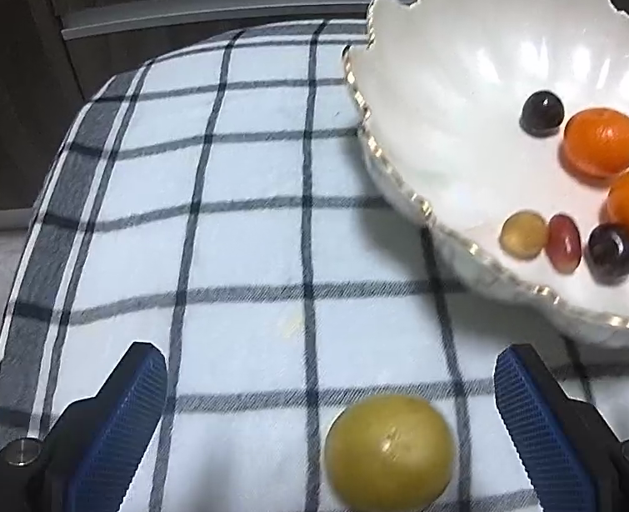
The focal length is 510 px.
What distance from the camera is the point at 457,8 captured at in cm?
30.5

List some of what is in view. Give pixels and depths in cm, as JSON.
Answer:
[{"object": "checked cloth", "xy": [212, 233], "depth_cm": 26.0}, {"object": "yellow-green fruit", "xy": [391, 455], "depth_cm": 15.7}, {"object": "white scalloped bowl", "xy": [462, 49], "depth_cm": 31.1}]

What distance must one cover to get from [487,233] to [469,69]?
0.131 metres

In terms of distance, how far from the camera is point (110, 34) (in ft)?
1.799

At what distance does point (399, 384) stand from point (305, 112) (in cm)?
18.1

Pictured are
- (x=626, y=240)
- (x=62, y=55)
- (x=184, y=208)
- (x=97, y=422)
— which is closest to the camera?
(x=97, y=422)

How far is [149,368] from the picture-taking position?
10.5cm

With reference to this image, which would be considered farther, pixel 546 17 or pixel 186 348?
pixel 546 17

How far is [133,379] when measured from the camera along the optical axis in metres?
0.097

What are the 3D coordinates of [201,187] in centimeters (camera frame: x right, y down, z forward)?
(-6.3, -3.8, 27.8)

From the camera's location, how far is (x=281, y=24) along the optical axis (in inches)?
15.08

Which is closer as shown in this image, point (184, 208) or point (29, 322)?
point (29, 322)

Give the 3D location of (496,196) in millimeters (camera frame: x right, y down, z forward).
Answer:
(100, -32, 266)

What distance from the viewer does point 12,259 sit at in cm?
83.7

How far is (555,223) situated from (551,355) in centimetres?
6.6

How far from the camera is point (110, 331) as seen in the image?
22.6cm

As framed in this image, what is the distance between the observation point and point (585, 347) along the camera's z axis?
217 mm

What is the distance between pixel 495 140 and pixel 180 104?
0.667ft
